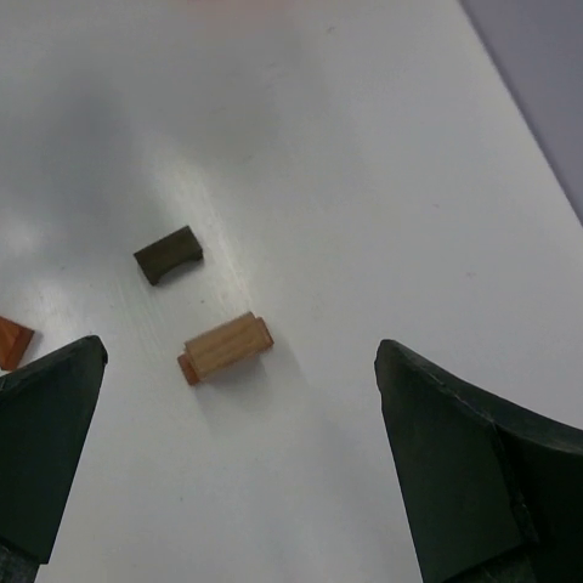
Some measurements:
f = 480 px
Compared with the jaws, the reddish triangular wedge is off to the left.
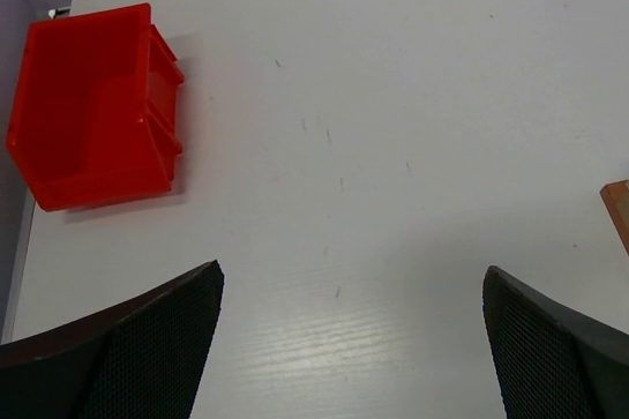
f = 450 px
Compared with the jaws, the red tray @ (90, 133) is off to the left.
